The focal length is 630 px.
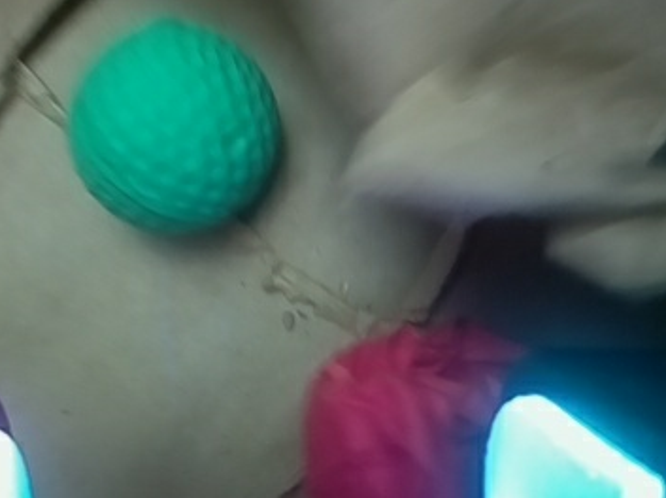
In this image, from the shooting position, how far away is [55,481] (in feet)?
0.446

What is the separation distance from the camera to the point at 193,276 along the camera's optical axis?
13.7 centimetres

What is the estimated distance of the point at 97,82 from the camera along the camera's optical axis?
102 millimetres

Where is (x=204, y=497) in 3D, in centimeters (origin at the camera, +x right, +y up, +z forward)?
(-2.7, -5.4, 13.6)

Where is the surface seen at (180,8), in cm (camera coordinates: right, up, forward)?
(-3.4, 5.6, 13.7)

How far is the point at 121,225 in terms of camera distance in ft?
0.449

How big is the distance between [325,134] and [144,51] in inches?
1.86

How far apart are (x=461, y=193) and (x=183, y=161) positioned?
2.32 inches

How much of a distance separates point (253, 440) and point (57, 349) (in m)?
0.049

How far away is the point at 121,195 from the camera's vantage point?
0.105 metres

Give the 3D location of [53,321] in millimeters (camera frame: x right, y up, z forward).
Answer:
(-63, -17, 136)

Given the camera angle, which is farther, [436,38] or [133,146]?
[436,38]

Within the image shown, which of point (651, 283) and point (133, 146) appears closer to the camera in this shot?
point (133, 146)

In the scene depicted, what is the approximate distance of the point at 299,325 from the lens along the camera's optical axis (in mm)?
137

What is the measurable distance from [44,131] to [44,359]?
0.175 feet

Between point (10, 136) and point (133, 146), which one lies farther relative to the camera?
point (10, 136)

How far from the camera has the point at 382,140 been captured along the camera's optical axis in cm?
13.5

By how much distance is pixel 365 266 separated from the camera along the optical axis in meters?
0.137

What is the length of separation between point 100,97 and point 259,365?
0.219ft

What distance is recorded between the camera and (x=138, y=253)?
0.137 m

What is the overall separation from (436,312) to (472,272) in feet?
0.036
